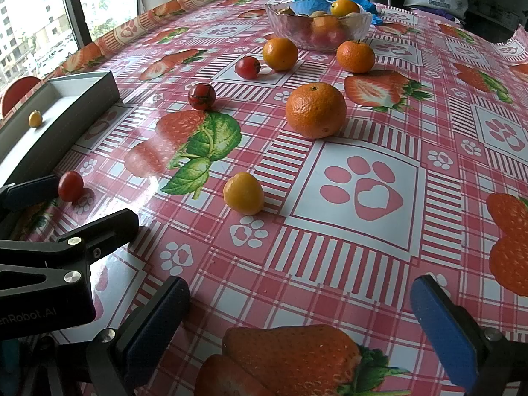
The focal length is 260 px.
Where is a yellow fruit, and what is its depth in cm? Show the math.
Location: (242, 193)
Edges: (229, 179), (260, 210)
Size in pixels = sqrt((260 - 229)^2 + (210 - 179)^2) = 44 px
True size ≈ 2.2 cm
Depth = focal length * true size / size in pixels = 260 * 2.2 / 44 = 13.0 cm
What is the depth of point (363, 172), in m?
0.154
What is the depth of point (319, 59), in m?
0.253
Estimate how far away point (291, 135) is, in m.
0.176
